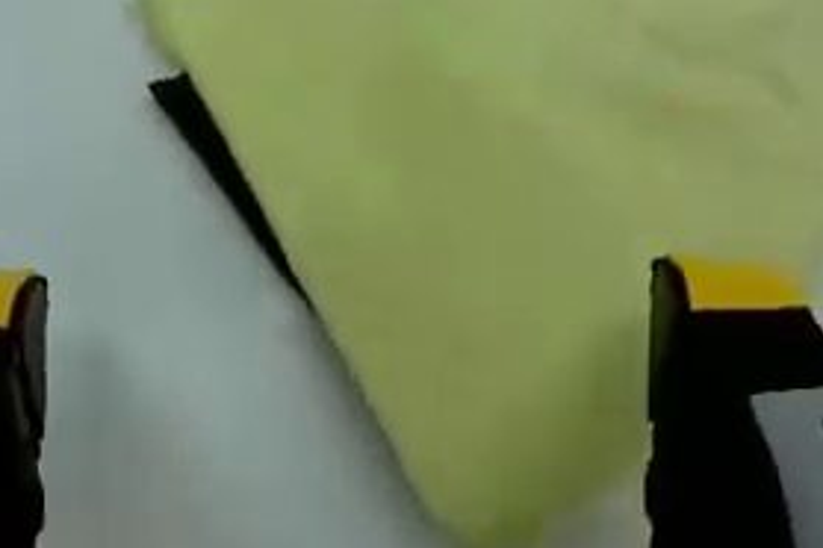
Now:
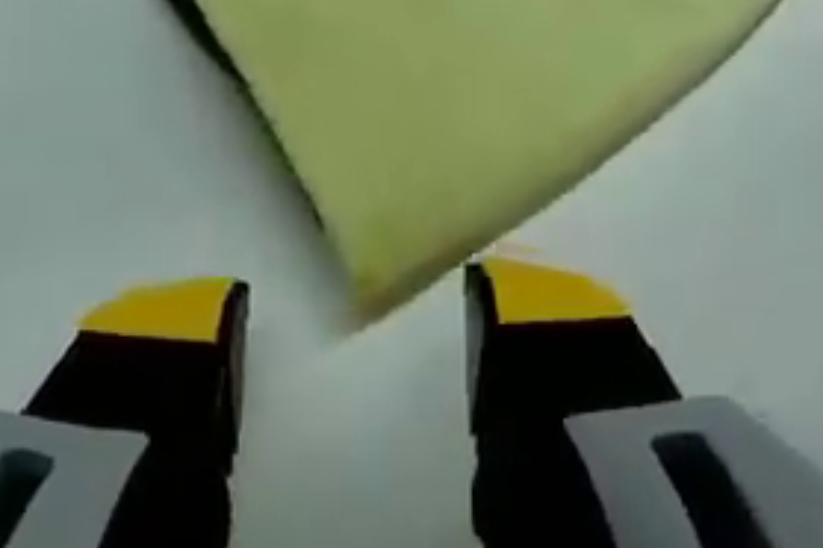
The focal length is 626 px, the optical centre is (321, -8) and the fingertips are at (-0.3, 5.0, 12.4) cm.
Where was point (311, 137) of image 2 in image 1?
[395, 388]
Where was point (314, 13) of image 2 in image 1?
[391, 206]
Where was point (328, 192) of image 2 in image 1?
[415, 451]
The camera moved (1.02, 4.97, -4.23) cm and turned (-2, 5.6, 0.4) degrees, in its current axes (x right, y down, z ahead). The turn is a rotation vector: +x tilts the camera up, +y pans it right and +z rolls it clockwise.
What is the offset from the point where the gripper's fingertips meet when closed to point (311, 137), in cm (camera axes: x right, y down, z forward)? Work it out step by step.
Same point in image 1: (395, 388)
Lens distortion: too large to triangulate
Depth ≈ 16.7 cm
Right of the camera = (x - centre x) · depth / focal length = (311 - 321) · 16.7 / 626 = -0.3 cm
Down from the camera = (y - centre y) · depth / focal length = (137 - (-8)) · 16.7 / 626 = 3.9 cm
From the fingertips = (right, down, depth) - fingertips = (-0.3, 3.9, 16.7) - (-0.3, 5.0, 12.4) = (0.0, -1.1, 4.3) cm
Between the fingers? no
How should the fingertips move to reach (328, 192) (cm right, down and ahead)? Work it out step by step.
Same point in image 1: (415, 451)
Lens distortion: too large to triangulate
Depth ≈ 15.5 cm
Right of the camera ≈ 0.2 cm
Down from the camera ≈ 5.2 cm
From the fingertips = (right, down, depth) - fingertips = (0.2, 5.2, 15.5) - (-0.3, 5.0, 12.4) = (0.5, 0.2, 3.1) cm
Between the fingers? no
